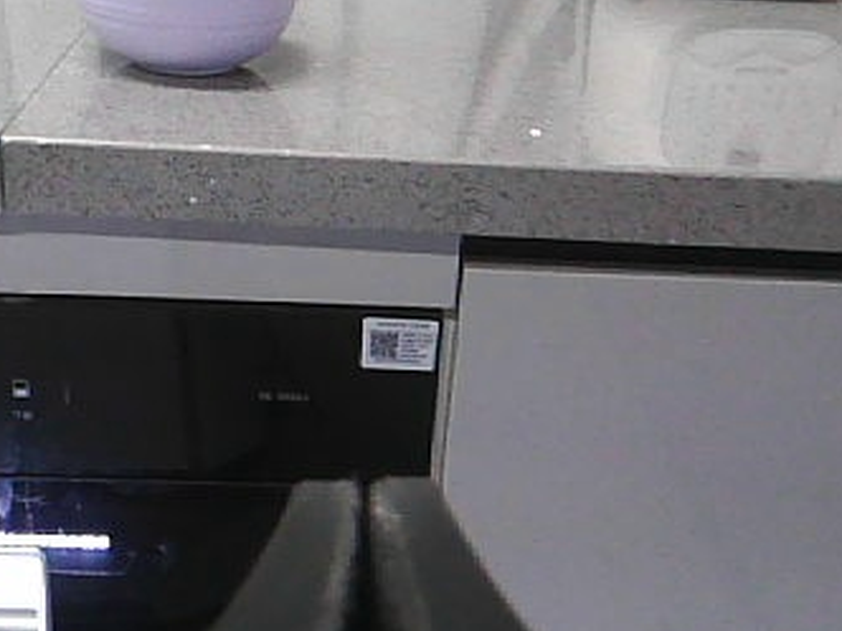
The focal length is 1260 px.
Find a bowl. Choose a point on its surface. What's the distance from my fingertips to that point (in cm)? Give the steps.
Where the fingertips would meet: pixel (368, 573), depth ≈ 12.0 cm
Bowl: pixel (181, 6), depth ≈ 65.5 cm
Ahead = object depth - fingertip depth = 65.5 - 12.0 = 53.5 cm
Right of the fingertips ≈ -9.7 cm
Down from the fingertips ≈ -16.2 cm
Total distance = √(ahead² + right² + down²) = √(53.5² + (-9.7)² + (-16.2)²) = 56.7 cm
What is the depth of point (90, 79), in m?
0.69
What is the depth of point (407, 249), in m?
0.64
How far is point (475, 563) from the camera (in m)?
0.10
